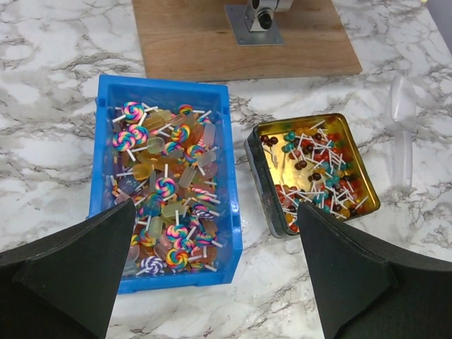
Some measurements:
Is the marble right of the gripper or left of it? Left
